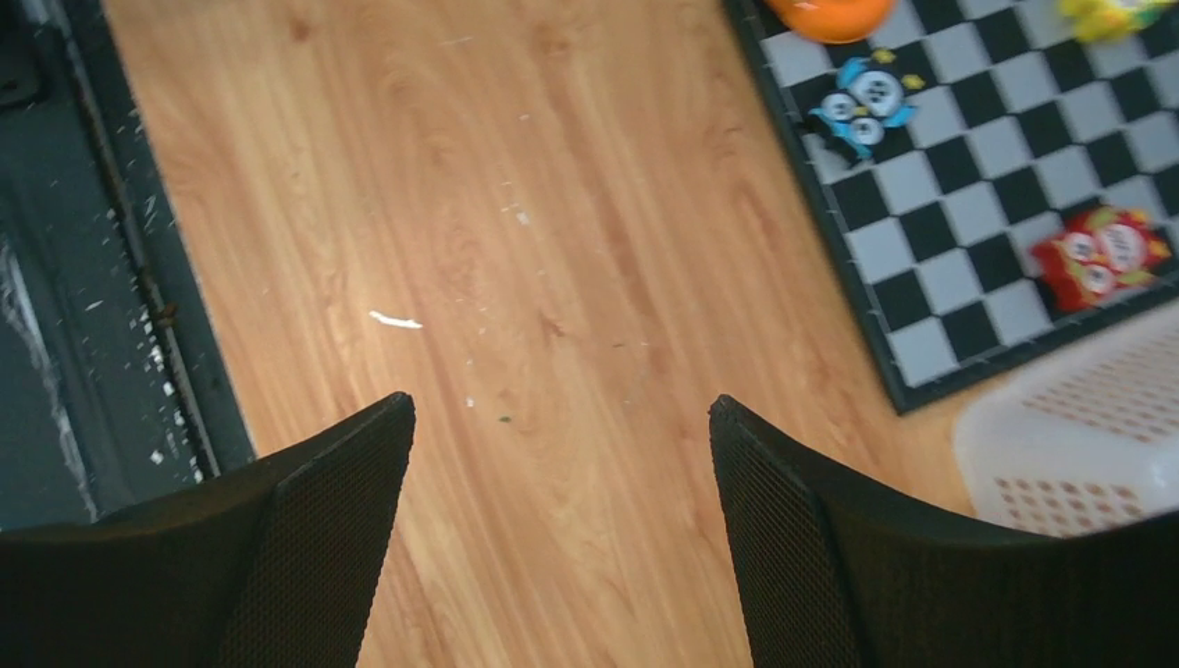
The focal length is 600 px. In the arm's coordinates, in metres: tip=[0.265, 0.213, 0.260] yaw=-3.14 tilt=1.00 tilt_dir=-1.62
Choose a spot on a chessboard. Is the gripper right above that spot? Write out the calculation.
Chessboard: pixel (1037, 139)
Where the gripper would land: (541, 408)
Gap right in the image ≈ 0.334 m
Gap up in the image ≈ 0.182 m
Image right, in the arm's axes = (cos(yaw), sin(yaw)) = (cos(-3.14), sin(-3.14)) = (-1.000, -0.002)
Image up, in the arm's axes = (-sin(yaw), cos(yaw)) = (0.002, -1.000)
Move = gap right · image right + gap up · image up = 0.334 · (-1.000, -0.002) + 0.182 · (0.002, -1.000) = (-0.334, -0.183) m
Goal = tip + move = (0.265, 0.213) + (-0.334, -0.183) = (-0.069, 0.030) m
Distance to move = √((-0.334)² + (-0.183)²) = 0.381 m
Lined up (within 0.02 m)? 0.381 ≥ 0.02, so no
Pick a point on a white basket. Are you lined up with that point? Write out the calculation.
White basket: pixel (1067, 439)
Where the gripper would land: (541, 408)
Gap right in the image ≈ 0.309 m
Gap up in the image ≈ -0.016 m
Image right, in the arm's axes = (cos(yaw), sin(yaw)) = (cos(-3.14), sin(-3.14)) = (-1.000, -0.002)
Image up, in the arm's axes = (-sin(yaw), cos(yaw)) = (0.002, -1.000)
Move = gap right · image right + gap up · image up = 0.309 · (-1.000, -0.002) + (-0.016) · (0.002, -1.000) = (-0.309, 0.015) m
Goal = tip + move = (0.265, 0.213) + (-0.309, 0.015) = (-0.044, 0.228) m
Distance to move = √((-0.309)² + 0.015²) = 0.309 m
Lined up (within 0.02 m)? 0.309 ≥ 0.02, so no
